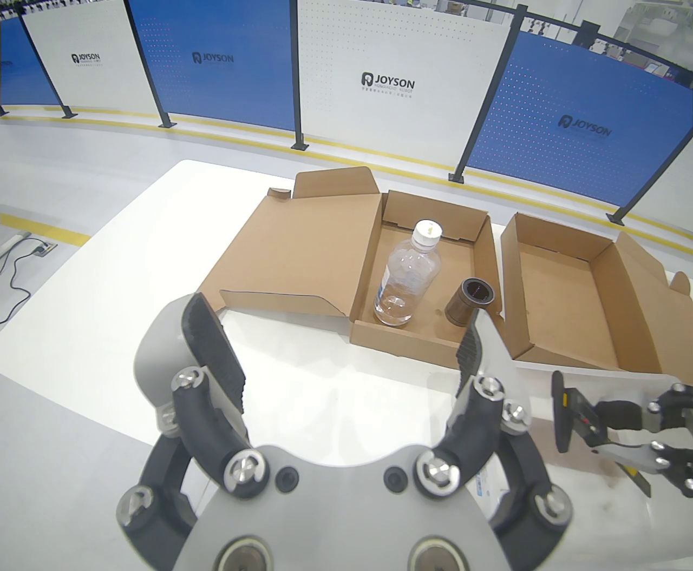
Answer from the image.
How far into the scene is the tabletop located at (136, 271), counting from the camera? Round it.
46 centimeters
Can you tell how far the dark cylindrical sleeve located at (471, 301) is from the camera? Round it.
38 centimeters
Say the depth of the bottle located at (410, 275). Round it.
32 centimeters
How far away from the viewer does the surface at (194, 112) sit? Round it.
244 centimeters
Compared with the surface at (157, 332), is the surface at (187, 110) closer to the camera? (yes/no)
no
depth of the surface at (273, 298)
Round it.
35 centimeters
nearer the camera? the surface at (255, 196) or the surface at (67, 114)
the surface at (255, 196)
